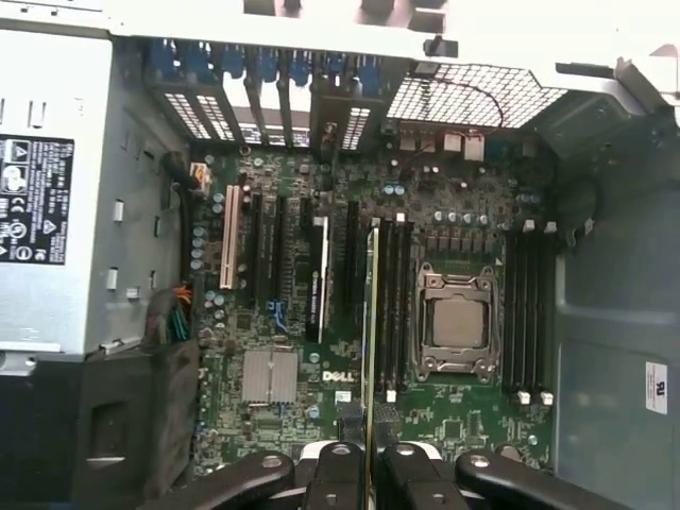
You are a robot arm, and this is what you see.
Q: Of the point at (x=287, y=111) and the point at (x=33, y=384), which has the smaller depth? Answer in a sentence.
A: The point at (x=33, y=384) is closer to the camera.
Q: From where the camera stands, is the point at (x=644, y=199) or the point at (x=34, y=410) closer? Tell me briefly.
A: Closer: the point at (x=34, y=410)
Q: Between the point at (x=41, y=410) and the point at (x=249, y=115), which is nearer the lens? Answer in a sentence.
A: The point at (x=41, y=410) is in front.
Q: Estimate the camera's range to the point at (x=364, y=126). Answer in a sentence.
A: That's 31.0cm.
